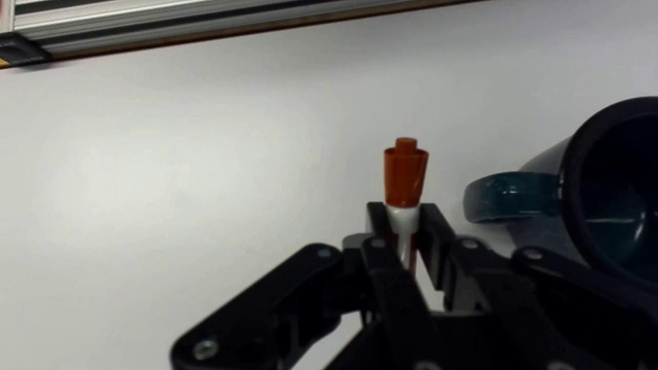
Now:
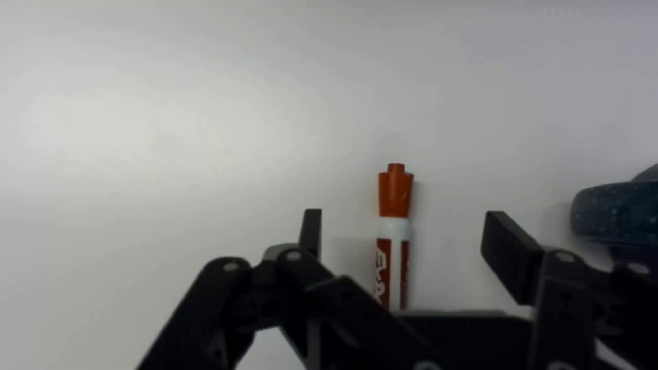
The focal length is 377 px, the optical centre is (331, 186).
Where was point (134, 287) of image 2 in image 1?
[171, 302]
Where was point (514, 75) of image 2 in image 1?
[419, 110]
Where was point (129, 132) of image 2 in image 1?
[155, 194]
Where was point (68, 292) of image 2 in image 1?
[128, 311]
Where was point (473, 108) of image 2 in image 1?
[392, 138]
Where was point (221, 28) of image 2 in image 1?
[208, 112]
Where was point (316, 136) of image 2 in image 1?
[283, 177]
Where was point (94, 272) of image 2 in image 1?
[143, 295]
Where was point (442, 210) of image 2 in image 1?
hidden
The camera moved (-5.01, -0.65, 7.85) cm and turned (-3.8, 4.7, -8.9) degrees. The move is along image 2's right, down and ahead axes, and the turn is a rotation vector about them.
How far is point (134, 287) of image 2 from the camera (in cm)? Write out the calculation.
Match in image 1: (171, 302)
Lens distortion: small
Corrected for the turn = (171, 302) rotated by (3.8, -4.7, 8.9) degrees = (121, 250)
Shift in y = 250 − 287 = -37 px
Pixels from centre = 250 − 186 = 64 px
Depth = (focal length × move down − pixels from centre × move ahead) ÷ shift = (377 × (-0.65) − 64 × 7.85) ÷ (-37) = (-245.05 − 502.4) ÷ (-37) = -747.45 ÷ (-37) = 20.2 cm
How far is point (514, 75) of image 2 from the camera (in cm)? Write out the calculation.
Match in image 1: (419, 110)
Lens distortion: small
Corrected for the turn = (419, 110) rotated by (3.8, -4.7, 8.9) degrees = (401, 97)
Shift in x = 401 − 514 = -113 px
Pixels from centre = 401 − 331 = 70 px
Depth = (focal length × move right − pixels from centre × move ahead) ÷ shift = (377 × (-5.01) − 70 × 7.85) ÷ (-113) = (-1888.77 − 549.5) ÷ (-113) = -2438.27 ÷ (-113) = 21.6 cm
